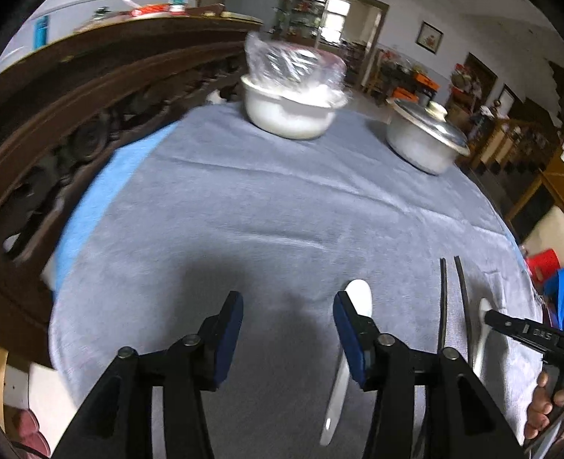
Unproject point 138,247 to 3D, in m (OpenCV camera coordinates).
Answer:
(-0.137, 0.016, 0.186)

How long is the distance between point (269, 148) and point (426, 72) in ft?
15.72

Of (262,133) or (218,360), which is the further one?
(262,133)

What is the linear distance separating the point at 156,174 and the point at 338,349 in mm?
279

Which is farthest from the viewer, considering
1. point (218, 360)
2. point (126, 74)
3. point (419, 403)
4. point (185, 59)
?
point (185, 59)

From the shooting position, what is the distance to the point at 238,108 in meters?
0.42

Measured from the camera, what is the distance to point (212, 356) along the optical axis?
6.8 centimetres

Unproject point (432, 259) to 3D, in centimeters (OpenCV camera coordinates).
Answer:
(19.8, 3.8, 25.2)

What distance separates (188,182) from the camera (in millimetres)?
253

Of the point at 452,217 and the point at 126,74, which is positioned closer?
the point at 126,74

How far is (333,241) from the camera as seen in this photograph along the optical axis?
0.780 feet

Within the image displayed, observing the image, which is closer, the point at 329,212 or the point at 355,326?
the point at 355,326

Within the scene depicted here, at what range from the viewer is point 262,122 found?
35.0 cm

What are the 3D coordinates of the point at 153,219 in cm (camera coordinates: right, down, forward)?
(-13.4, -1.2, 21.0)

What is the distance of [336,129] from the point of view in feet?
1.44

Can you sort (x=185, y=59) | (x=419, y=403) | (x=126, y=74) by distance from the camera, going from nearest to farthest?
(x=419, y=403) → (x=126, y=74) → (x=185, y=59)

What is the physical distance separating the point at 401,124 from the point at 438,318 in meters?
0.37

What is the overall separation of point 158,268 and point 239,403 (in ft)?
0.43

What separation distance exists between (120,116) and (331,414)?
0.43 meters

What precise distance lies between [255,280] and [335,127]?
1.269ft

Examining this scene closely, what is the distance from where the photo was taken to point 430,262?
24.7cm

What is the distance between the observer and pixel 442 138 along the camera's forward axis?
33.6 cm

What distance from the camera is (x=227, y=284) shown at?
18.5 centimetres
